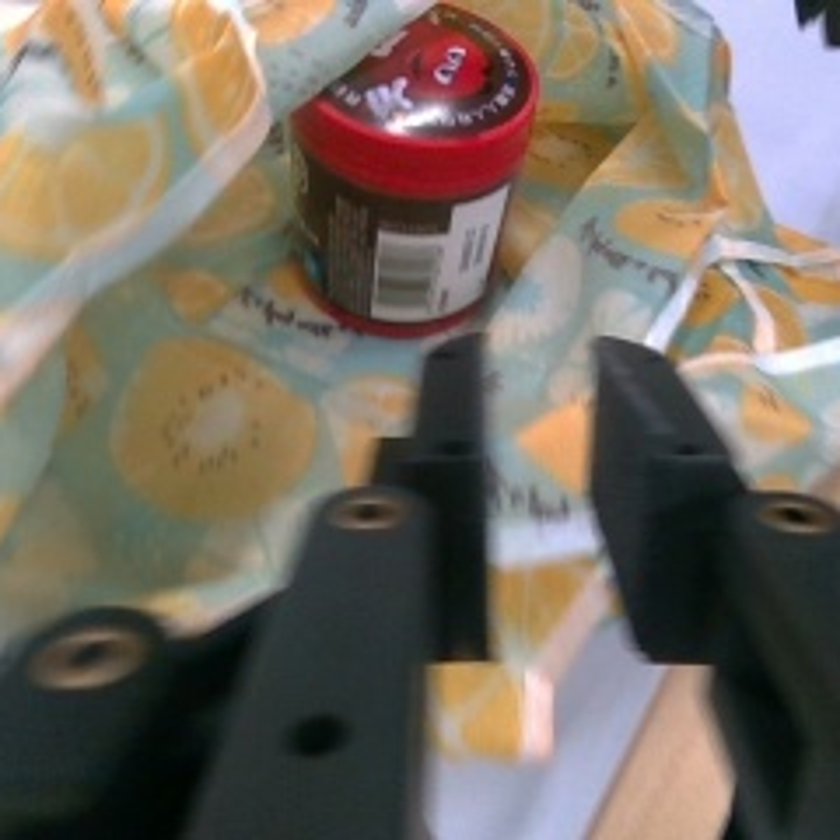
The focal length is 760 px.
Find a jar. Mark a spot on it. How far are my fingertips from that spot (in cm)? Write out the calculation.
Where the fingertips would meet: at (523, 387), depth ≈ 10.8 cm
Jar: at (407, 173), depth ≈ 18.2 cm
Forward = object depth − fingertip depth = 18.2 − 10.8 = 7.4 cm
Right of the fingertips ≈ -2.5 cm
Down from the fingertips ≈ -5.5 cm
Straight-line distance = √(forward² + right² + down²) = √(7.4² + (-2.5)² + (-5.5)²) = 9.6 cm
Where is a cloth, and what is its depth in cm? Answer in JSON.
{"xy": [187, 421], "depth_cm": 18.3}
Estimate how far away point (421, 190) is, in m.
0.186
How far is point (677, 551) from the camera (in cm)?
8.5
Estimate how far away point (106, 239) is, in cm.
14.3
